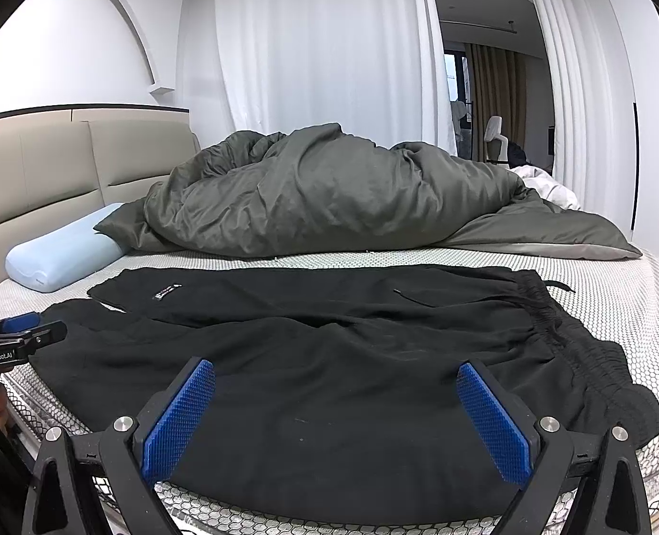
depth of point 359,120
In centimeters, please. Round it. 215 cm.
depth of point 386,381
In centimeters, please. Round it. 24 cm.
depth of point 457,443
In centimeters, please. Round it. 17 cm.
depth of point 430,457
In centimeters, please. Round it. 16 cm.
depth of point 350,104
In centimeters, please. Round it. 214 cm.
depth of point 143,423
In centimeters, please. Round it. 6 cm.
